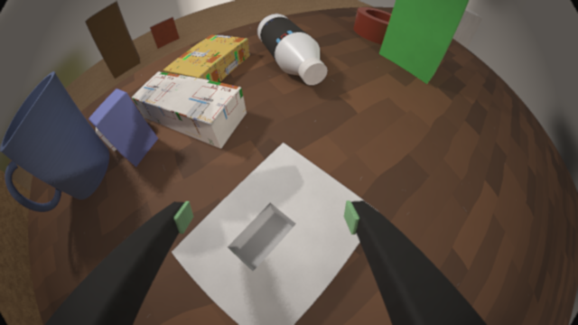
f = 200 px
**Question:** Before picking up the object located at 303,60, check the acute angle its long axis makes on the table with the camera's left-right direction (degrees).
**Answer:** ~68°.

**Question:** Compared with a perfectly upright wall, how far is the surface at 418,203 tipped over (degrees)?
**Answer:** ~90°.

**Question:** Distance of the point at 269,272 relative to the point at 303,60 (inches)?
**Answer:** ~8.1 inches.

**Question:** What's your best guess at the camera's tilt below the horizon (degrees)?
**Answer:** ~60°.

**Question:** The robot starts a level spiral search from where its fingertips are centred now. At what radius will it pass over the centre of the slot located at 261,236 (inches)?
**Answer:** ~0.3 inches.

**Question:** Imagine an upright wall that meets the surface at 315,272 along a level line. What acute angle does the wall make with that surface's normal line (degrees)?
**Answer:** ~0°.

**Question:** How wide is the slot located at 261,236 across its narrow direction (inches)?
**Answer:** ~1.0 inches.

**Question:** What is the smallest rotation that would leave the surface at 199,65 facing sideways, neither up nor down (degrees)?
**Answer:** ~90°.

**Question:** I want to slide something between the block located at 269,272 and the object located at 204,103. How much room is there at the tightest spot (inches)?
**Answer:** ~2.0 inches.

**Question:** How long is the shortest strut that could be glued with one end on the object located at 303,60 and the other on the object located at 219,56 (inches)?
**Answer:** ~0.8 inches.

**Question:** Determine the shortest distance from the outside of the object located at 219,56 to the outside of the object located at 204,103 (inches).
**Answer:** ~0.3 inches.

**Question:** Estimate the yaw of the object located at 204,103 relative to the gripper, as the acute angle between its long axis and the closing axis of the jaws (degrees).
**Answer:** ~24°.

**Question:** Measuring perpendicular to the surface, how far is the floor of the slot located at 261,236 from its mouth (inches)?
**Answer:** ~0.7 inches.

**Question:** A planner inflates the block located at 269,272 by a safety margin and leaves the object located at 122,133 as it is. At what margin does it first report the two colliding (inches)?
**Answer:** ~4.4 inches.

